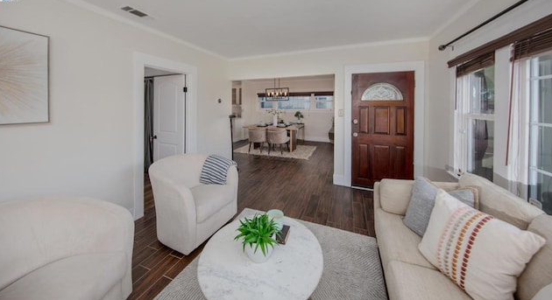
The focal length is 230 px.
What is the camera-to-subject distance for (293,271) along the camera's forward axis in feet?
4.23

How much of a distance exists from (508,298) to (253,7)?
298cm

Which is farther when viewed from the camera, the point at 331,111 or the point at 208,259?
the point at 331,111

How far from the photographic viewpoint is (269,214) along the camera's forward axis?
177 cm

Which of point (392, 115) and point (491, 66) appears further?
point (392, 115)

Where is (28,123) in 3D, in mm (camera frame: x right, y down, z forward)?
(-2167, -230, 1988)

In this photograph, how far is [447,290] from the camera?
116 centimetres

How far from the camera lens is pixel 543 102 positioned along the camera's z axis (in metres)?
1.66

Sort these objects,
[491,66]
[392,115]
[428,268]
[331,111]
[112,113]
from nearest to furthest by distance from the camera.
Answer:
[428,268] < [491,66] < [112,113] < [392,115] < [331,111]

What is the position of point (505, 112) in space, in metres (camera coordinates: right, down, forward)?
(1.93, -0.32, 1.91)

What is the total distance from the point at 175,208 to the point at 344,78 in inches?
132

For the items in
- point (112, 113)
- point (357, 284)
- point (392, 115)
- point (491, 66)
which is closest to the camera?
point (357, 284)

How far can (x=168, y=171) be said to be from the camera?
2.55 metres

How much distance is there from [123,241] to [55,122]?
1522mm

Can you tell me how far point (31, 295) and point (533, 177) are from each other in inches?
131

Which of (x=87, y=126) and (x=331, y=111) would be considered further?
(x=331, y=111)

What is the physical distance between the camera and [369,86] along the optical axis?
151 inches

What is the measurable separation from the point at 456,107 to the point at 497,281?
239 cm

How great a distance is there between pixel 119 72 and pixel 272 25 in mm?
1968

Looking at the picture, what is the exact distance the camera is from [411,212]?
176cm

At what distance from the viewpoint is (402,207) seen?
1.98 metres

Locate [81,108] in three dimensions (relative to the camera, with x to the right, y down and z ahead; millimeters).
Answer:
(-2016, -428, 2359)

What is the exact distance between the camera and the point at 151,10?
2.55 m
